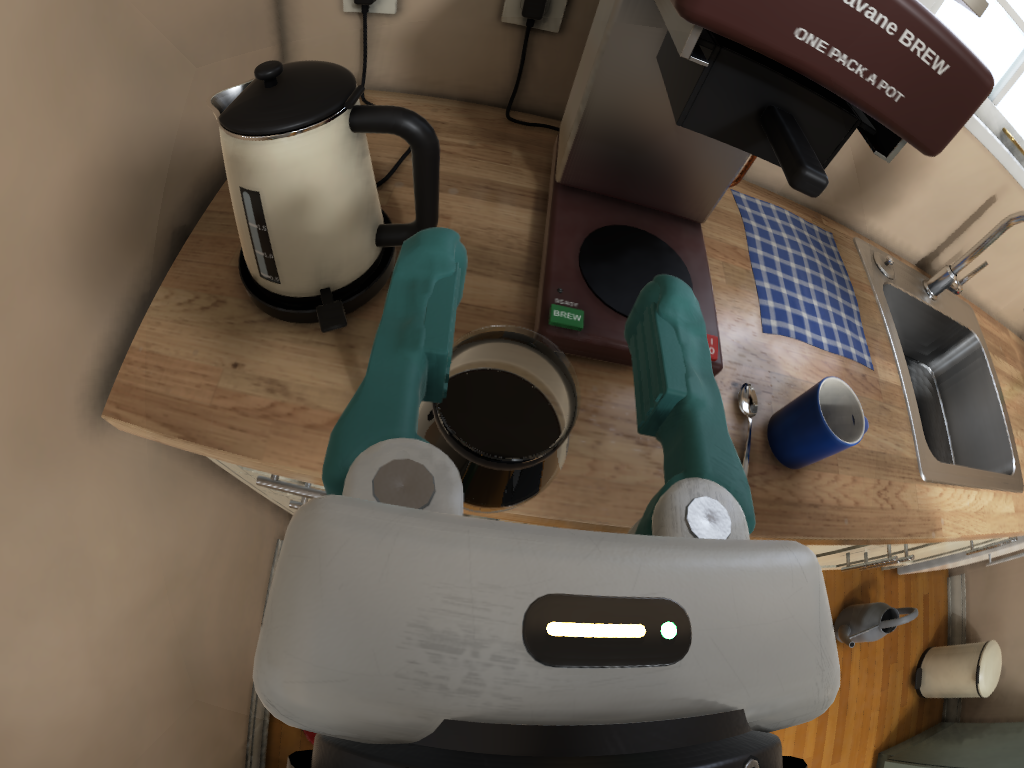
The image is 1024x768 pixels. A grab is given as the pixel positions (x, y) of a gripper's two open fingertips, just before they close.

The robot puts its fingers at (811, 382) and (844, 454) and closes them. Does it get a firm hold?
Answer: Yes

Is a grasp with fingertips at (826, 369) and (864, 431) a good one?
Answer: No

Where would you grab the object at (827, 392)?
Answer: [[806, 385], [840, 457]]

